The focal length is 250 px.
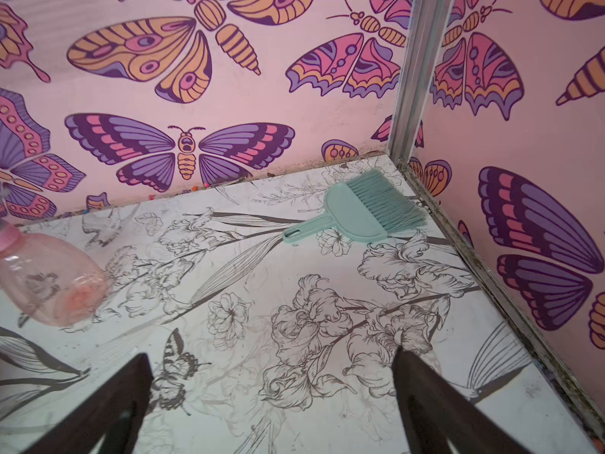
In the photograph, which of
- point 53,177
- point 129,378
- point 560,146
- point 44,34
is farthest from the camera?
point 53,177

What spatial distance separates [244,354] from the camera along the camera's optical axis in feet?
0.910

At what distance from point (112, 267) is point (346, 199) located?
1.221ft

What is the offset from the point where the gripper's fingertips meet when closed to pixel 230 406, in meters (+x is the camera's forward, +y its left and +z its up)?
(0.152, 0.061, -0.115)

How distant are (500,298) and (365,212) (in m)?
0.188

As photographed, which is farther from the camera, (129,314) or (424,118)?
(424,118)

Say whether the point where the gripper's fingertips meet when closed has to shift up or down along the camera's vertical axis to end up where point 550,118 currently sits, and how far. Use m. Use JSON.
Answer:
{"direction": "up", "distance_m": 0.144}

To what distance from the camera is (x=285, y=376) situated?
263mm

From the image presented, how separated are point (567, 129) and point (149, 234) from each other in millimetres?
517

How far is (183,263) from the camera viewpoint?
35.8 cm

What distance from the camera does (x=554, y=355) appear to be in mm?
305

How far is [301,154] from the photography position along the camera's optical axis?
0.485m

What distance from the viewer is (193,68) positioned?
355 millimetres

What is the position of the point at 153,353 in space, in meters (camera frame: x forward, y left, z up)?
(0.280, 0.174, -0.137)

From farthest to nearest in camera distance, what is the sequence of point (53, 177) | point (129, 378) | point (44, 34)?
point (53, 177)
point (44, 34)
point (129, 378)

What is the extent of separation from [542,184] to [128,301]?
49.5 cm

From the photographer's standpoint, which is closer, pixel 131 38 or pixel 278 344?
pixel 278 344

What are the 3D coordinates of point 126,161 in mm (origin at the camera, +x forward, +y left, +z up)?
(421, 316, 109)

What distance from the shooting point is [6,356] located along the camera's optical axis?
11.05 inches

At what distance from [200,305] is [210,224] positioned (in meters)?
0.134

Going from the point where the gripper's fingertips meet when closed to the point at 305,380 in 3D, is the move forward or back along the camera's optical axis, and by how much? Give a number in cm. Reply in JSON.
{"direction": "forward", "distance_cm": 16.5}

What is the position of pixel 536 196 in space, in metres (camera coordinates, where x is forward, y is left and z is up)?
(0.295, -0.240, 0.030)

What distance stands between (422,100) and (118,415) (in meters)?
0.501

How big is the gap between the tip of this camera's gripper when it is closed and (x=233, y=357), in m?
0.209

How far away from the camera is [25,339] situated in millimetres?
293

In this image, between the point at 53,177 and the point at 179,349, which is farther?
the point at 53,177

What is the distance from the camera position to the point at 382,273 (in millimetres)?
333
